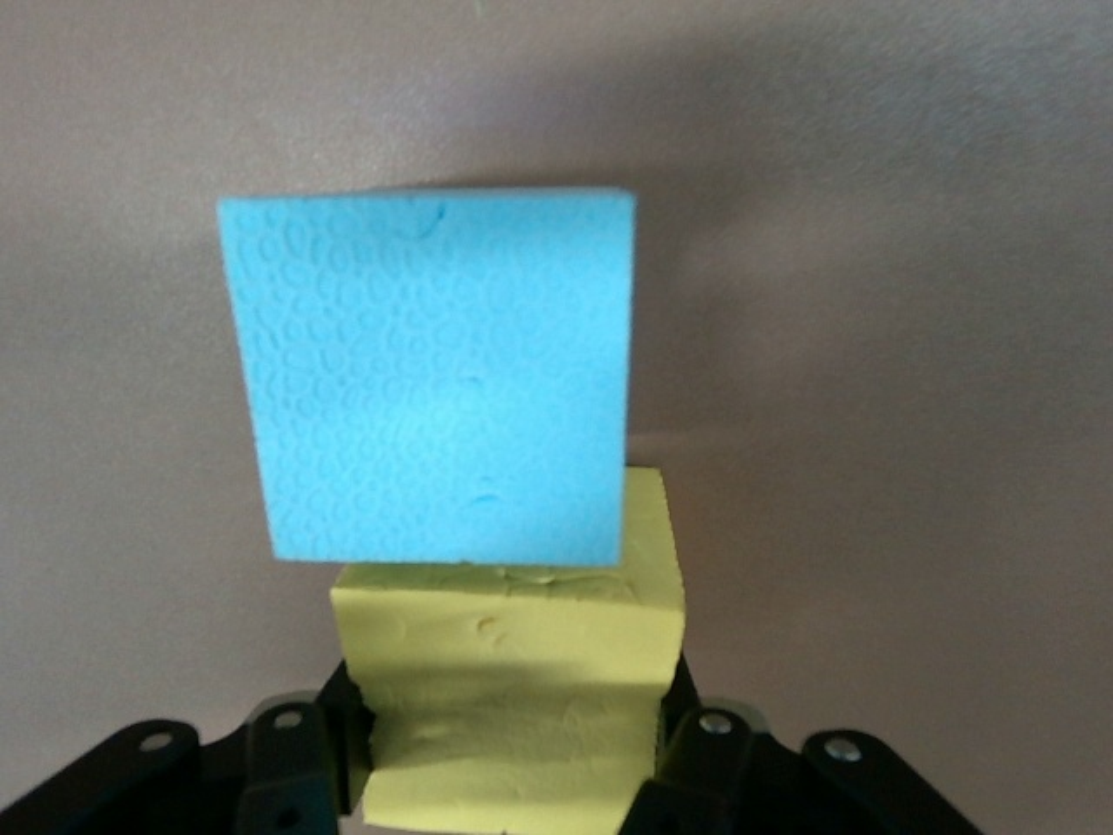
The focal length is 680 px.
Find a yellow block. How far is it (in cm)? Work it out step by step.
Position in the image: (508, 688)
Opposite edges: (360, 690), (682, 642)
Apparent size = √((682 - 360)² + (690 - 642)²) = 326 px
True size ≈ 6.2 cm
Distance from the camera = focal length · true size / apparent size = 680 · 6.2 / 326 = 12.9 cm
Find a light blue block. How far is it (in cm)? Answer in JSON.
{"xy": [437, 374], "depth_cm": 10.3}
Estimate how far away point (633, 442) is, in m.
0.17
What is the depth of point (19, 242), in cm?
15.9
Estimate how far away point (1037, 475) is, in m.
0.17
